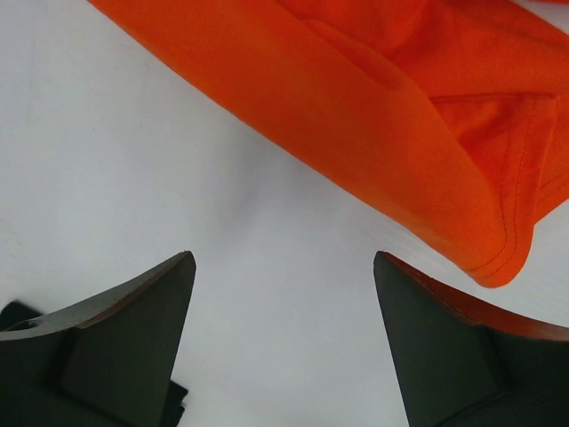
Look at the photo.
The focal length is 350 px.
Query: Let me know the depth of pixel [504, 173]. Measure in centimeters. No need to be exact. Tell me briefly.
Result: Seen from the camera, pixel [504, 173] lies at a depth of 18 cm.
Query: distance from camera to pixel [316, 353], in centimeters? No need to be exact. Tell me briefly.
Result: Pixel [316, 353] is at a depth of 32 cm.
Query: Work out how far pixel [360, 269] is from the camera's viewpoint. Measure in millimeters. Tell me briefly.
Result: The z-distance from the camera to pixel [360, 269] is 260 mm.
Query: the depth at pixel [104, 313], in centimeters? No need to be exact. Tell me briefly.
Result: From the viewpoint of this photo, pixel [104, 313] is 8 cm away.
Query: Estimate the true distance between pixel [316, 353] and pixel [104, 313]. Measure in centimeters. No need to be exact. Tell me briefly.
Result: The straight-line distance between pixel [316, 353] and pixel [104, 313] is 27 cm.
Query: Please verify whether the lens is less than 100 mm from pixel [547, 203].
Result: no
